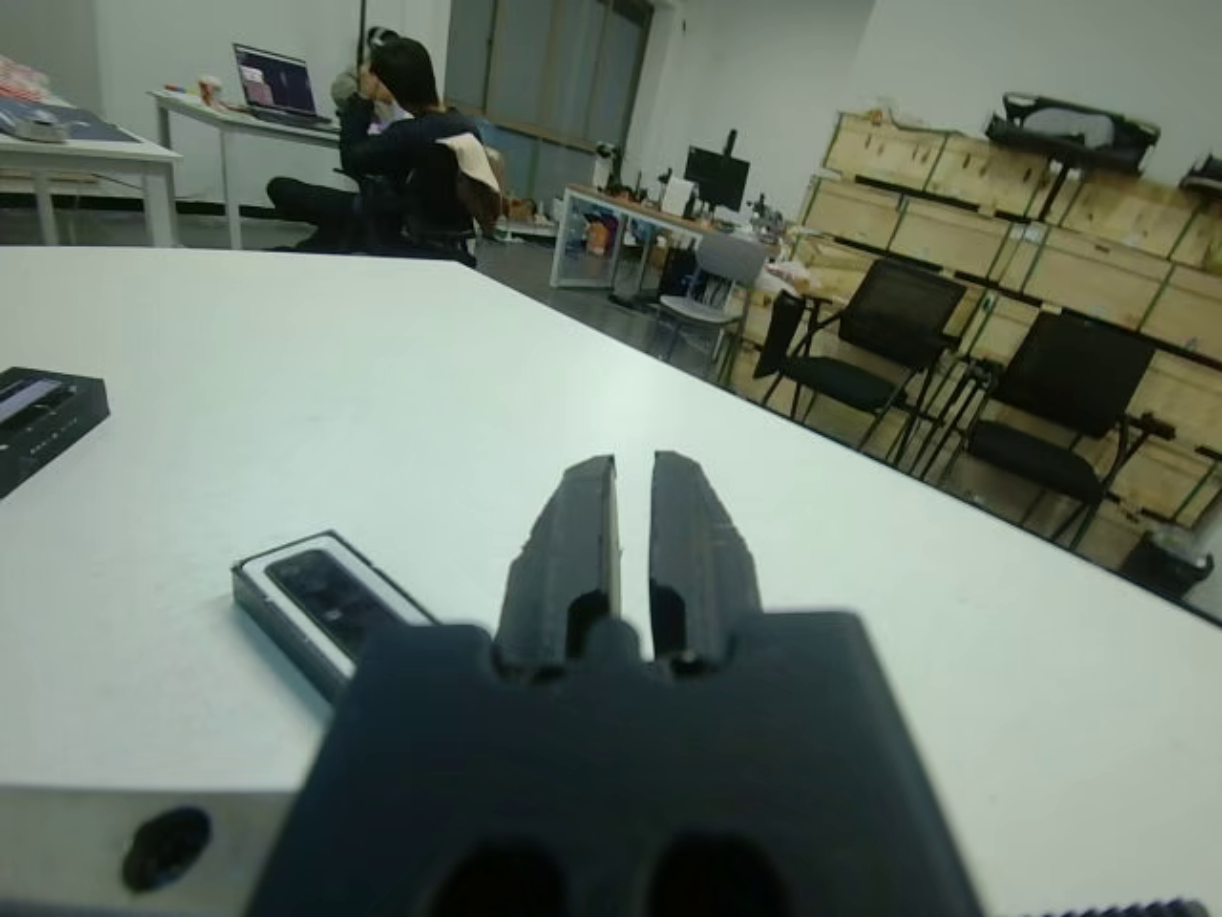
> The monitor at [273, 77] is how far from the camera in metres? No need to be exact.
2.3
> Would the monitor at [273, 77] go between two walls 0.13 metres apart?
No
